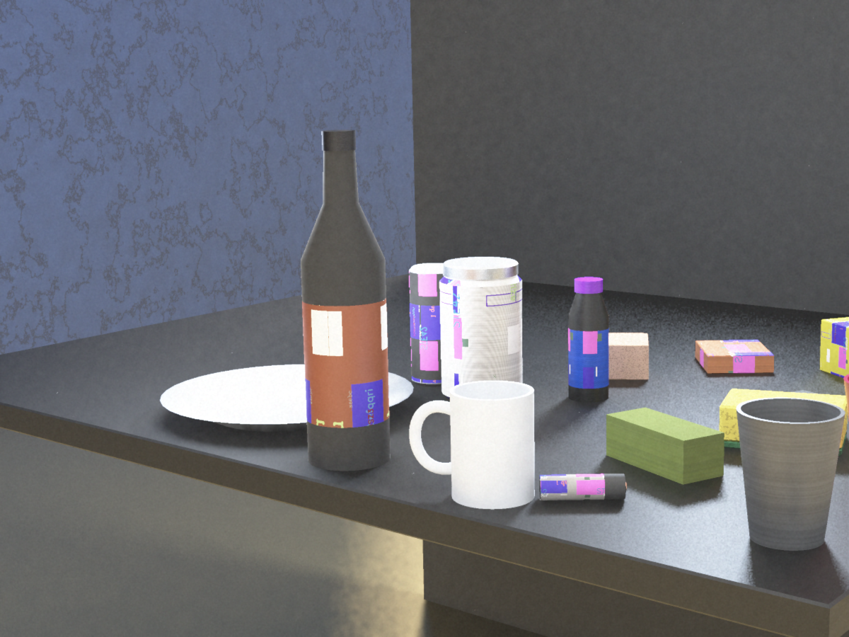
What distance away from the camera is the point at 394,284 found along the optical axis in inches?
89.37

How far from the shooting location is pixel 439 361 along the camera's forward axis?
153.0 cm

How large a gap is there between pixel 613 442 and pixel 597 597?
108.9 centimetres

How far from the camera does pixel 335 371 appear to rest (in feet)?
3.969

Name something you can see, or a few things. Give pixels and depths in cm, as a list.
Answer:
- box (734, 357): 156.7 cm

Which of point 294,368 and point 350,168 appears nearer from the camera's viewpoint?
point 350,168

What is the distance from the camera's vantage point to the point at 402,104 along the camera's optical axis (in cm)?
599.0

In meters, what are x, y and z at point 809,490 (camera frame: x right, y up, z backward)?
(0.279, -0.124, -0.989)

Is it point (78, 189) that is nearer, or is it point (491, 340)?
point (491, 340)

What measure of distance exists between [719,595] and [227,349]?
0.947 m

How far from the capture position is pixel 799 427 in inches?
38.36

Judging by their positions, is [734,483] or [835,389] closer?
[734,483]

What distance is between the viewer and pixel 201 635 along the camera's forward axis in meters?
2.385

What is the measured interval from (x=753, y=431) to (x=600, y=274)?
3.887 ft

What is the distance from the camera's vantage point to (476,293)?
1426 millimetres

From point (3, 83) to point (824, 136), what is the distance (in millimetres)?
2648

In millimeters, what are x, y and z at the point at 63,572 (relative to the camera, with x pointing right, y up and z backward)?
(-715, -502, -2705)

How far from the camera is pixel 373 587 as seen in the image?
8.492 feet
